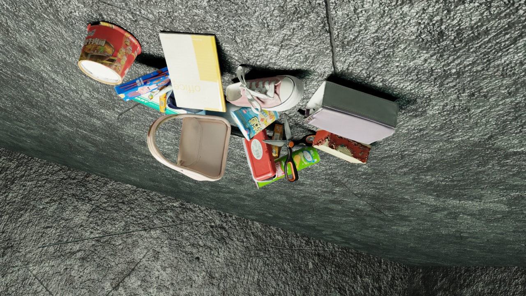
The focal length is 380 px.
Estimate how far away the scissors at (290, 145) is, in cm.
118.4
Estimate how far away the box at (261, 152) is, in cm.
122.0
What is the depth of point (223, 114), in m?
1.13
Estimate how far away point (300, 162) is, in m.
1.25
